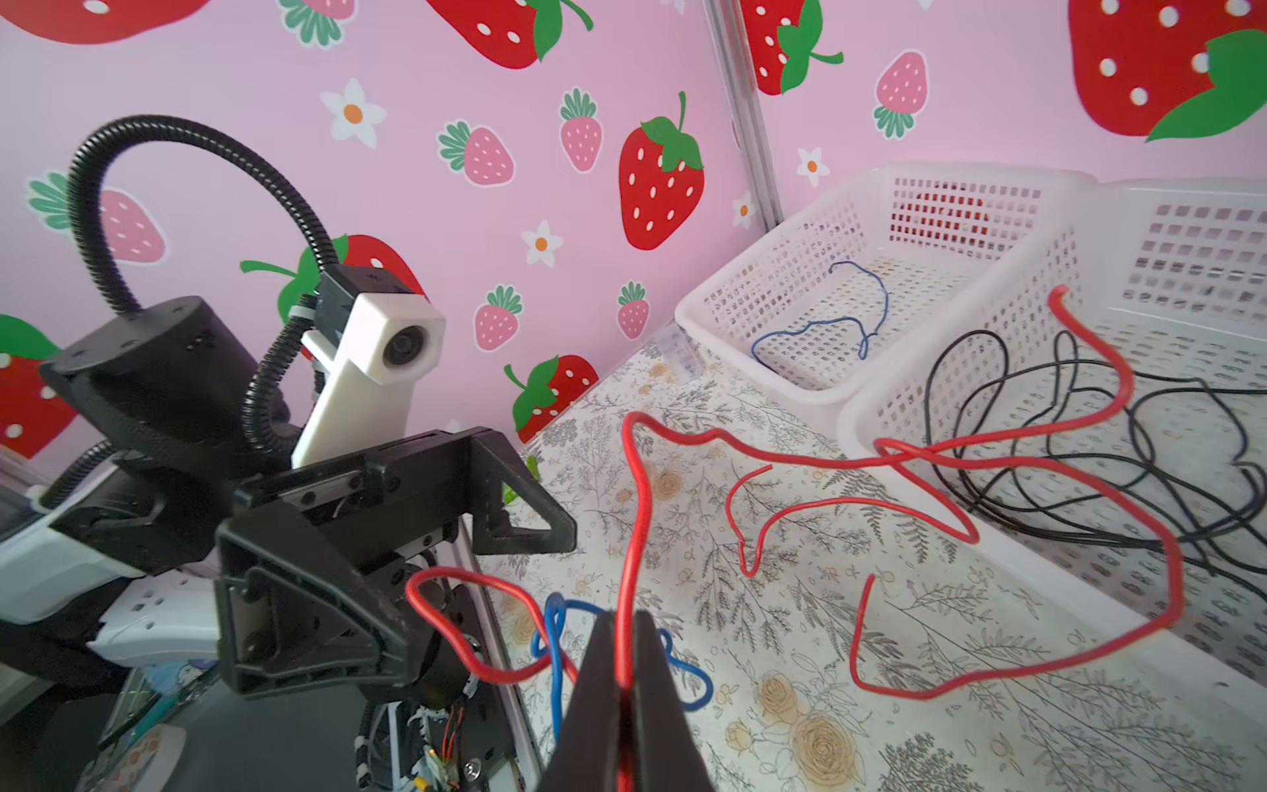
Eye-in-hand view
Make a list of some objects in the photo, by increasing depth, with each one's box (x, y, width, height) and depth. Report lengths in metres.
1. black cable: [923, 330, 344, 271], 0.390 m
2. white plastic basket: [676, 164, 417, 272], 0.556 m

